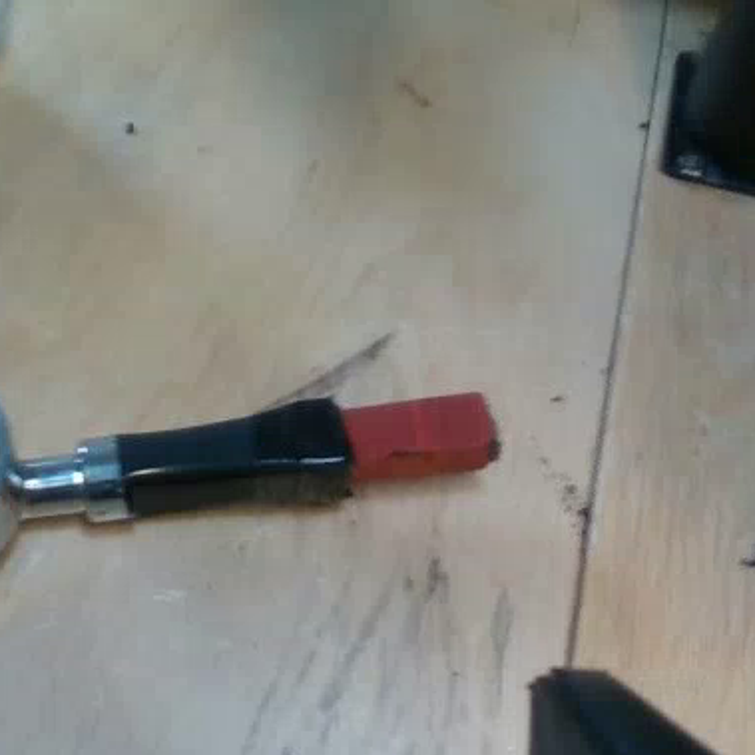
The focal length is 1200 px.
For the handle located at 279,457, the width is 0.026m.
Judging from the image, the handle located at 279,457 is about 0.070m long.
